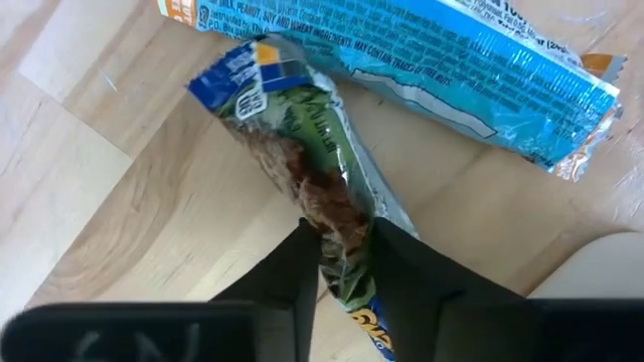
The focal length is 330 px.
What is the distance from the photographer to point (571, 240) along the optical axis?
4.67 inches

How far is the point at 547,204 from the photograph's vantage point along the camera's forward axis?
0.378 feet

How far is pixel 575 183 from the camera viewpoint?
0.372ft

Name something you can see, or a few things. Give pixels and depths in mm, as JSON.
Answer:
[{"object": "green-wrapped bar", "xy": [307, 166], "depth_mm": 84}, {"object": "blue bar", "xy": [423, 62], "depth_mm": 83}]

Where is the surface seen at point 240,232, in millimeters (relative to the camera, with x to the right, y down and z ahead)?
(-28, 19, 116)

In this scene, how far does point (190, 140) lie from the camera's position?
0.107m

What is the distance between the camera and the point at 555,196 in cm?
11.4

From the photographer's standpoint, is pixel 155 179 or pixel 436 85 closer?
pixel 436 85

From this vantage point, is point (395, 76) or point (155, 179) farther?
point (155, 179)

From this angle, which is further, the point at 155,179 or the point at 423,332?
the point at 155,179

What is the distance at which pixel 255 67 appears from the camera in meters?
0.080

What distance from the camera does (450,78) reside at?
0.279 ft

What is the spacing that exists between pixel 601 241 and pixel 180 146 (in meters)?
0.151

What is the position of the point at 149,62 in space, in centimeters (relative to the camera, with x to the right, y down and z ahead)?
(-5.3, -3.6, 10.1)

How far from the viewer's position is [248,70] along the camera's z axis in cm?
8.1

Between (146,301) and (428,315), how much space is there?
0.105m

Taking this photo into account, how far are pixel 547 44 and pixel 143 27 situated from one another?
113mm

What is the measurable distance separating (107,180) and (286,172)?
0.068 metres
